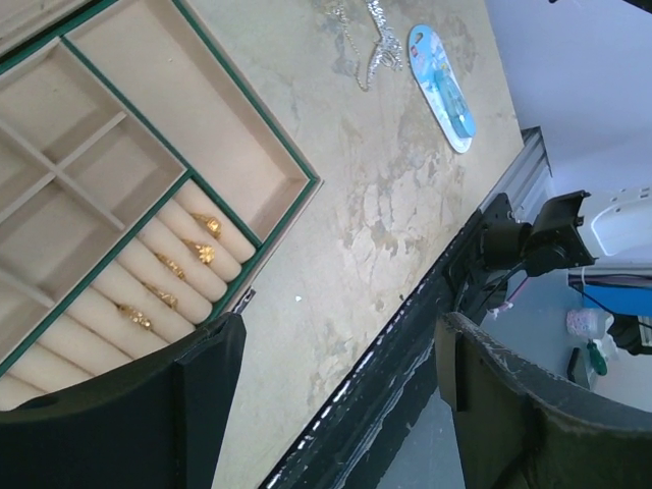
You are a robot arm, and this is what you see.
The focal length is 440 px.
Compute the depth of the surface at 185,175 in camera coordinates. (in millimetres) About 257 millimetres
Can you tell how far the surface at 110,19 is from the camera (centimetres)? About 24.2 centimetres
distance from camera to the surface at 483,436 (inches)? About 3.8 inches
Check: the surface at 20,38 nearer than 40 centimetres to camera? Yes
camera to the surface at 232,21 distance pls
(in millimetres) About 346 millimetres
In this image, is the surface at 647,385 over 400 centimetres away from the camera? No
